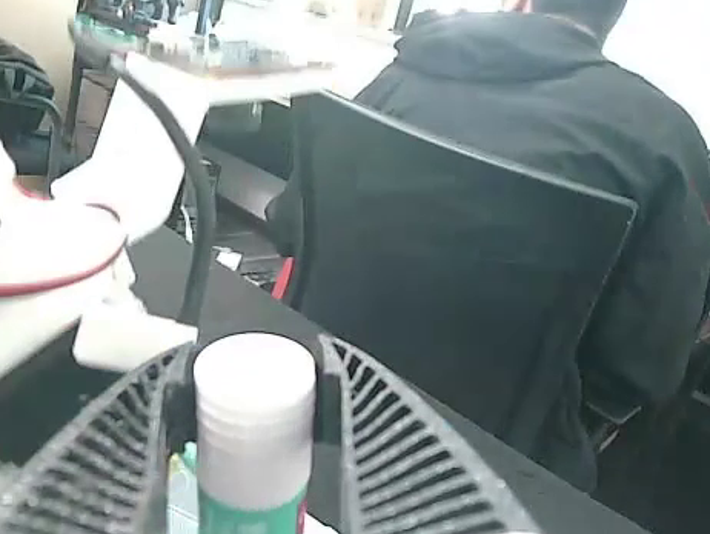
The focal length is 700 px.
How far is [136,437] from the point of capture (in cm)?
9.7

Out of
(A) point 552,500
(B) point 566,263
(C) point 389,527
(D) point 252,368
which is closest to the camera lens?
(C) point 389,527

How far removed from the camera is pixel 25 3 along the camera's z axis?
2218mm

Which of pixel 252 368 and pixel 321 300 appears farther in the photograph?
pixel 321 300

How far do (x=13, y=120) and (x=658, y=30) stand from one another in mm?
1894

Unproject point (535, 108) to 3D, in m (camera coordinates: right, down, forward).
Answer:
(0.192, -0.170, 0.759)

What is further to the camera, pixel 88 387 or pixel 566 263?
pixel 566 263

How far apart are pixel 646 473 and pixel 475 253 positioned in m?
1.059

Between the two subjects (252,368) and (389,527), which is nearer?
(389,527)

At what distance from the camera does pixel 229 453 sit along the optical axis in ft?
0.385

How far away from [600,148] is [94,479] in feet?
2.324

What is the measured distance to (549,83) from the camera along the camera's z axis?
30.36 inches

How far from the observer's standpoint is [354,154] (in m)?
0.783

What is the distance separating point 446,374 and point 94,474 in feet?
2.402

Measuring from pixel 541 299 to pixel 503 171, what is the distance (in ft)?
0.455

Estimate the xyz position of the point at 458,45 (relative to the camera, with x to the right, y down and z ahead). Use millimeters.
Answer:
(118, -253, 801)

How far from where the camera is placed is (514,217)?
71.5 centimetres

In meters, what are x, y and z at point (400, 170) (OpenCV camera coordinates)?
(0.049, -0.105, 0.757)

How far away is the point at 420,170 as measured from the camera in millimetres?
745

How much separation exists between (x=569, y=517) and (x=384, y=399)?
16.47 inches

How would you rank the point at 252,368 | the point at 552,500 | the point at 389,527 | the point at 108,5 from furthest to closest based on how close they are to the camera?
the point at 108,5 → the point at 552,500 → the point at 252,368 → the point at 389,527

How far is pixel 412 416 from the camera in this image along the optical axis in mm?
107

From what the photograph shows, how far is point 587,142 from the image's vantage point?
727mm
